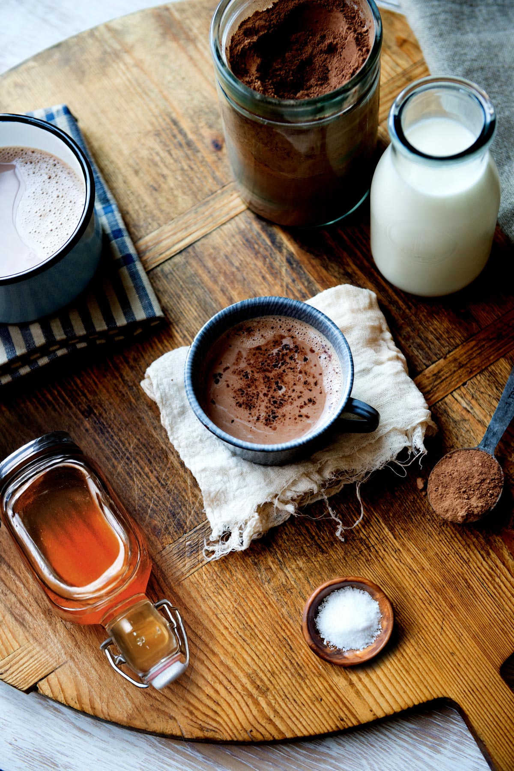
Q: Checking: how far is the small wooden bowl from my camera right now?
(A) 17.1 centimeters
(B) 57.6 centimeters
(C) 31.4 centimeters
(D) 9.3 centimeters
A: (B)
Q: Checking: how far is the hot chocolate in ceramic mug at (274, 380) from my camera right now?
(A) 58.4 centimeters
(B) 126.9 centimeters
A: (A)
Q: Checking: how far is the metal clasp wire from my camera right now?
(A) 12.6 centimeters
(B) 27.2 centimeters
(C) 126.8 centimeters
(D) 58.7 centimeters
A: (D)
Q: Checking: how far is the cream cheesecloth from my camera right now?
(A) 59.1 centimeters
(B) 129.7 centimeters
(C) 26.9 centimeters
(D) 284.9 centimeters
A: (A)
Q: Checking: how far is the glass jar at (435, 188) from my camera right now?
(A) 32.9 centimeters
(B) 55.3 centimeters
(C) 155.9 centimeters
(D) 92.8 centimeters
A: (B)
